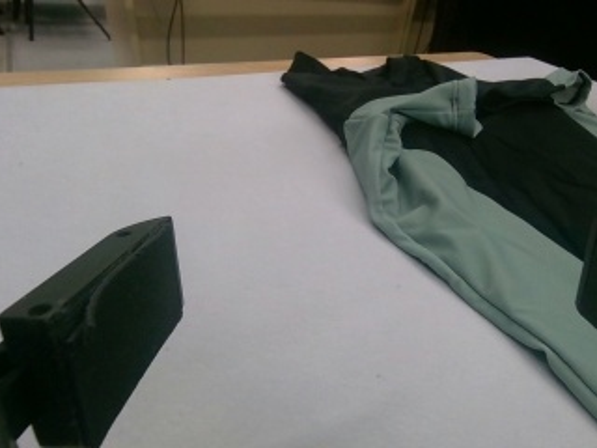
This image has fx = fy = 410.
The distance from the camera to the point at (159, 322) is 9 cm.
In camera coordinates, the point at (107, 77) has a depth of 44 cm.
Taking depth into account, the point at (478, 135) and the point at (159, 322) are 26 cm apart.
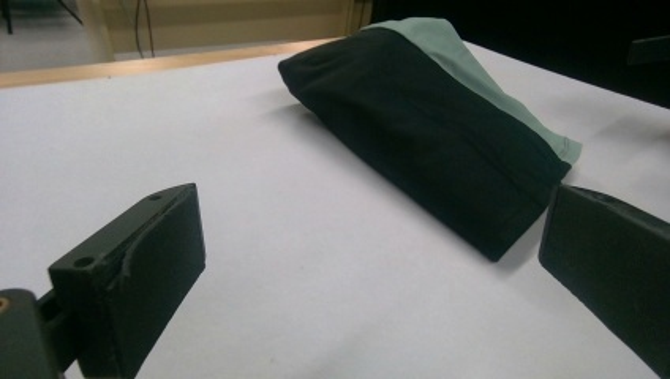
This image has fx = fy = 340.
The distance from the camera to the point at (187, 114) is 31 cm.
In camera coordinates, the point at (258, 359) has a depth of 15 cm.
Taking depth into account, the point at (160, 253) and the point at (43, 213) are 18 cm apart.
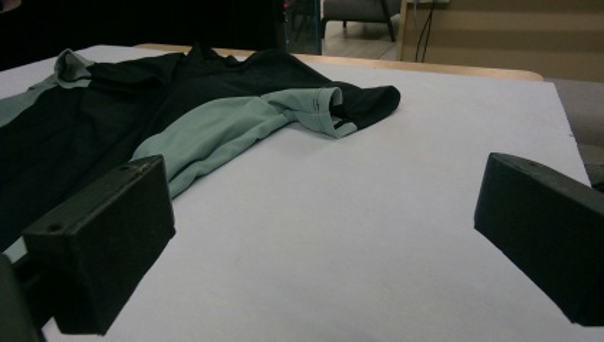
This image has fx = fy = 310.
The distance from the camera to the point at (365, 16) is 288 cm.
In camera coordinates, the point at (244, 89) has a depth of 34 cm.
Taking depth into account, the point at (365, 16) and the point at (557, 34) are 199 cm apart.
